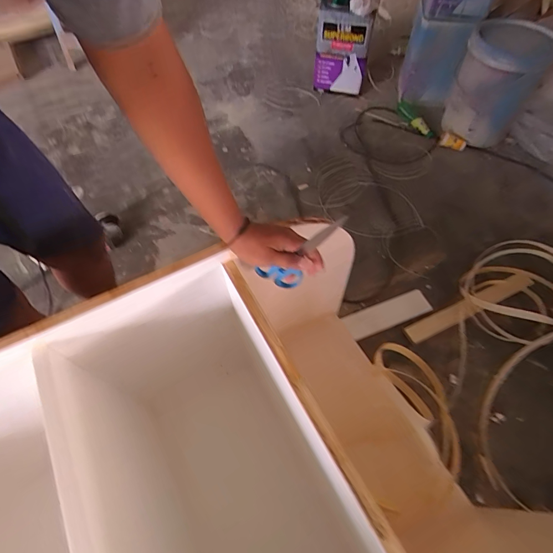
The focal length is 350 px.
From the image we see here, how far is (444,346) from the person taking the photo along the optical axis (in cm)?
108.0

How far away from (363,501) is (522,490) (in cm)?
72.4

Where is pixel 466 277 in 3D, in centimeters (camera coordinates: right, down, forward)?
(61.4, 0.3, 113.7)

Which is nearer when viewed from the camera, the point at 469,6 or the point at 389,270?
the point at 389,270

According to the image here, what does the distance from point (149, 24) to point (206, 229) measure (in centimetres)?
92.8

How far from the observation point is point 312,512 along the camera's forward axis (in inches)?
33.38

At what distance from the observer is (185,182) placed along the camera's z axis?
44.0cm

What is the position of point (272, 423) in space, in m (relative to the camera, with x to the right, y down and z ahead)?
(-0.010, 0.410, 0.982)

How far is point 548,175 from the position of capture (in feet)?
4.936

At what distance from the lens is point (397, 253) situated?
1.278 meters

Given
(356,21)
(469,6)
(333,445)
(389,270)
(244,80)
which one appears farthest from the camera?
(244,80)

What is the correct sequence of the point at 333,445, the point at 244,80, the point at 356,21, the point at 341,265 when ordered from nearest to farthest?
the point at 333,445, the point at 341,265, the point at 356,21, the point at 244,80

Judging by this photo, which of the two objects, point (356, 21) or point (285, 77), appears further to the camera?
point (285, 77)

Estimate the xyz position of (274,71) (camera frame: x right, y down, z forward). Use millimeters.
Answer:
(-10, -1077, 1853)

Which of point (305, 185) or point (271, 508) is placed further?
point (305, 185)

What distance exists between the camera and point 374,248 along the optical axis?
1.260 meters

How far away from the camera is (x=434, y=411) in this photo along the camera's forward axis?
0.897 m

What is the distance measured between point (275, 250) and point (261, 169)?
104.1cm

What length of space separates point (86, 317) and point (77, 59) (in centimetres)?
201.9

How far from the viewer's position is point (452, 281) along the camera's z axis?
1172mm

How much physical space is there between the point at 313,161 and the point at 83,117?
110.5 centimetres

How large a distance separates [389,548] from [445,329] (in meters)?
0.840

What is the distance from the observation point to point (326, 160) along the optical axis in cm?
149.0
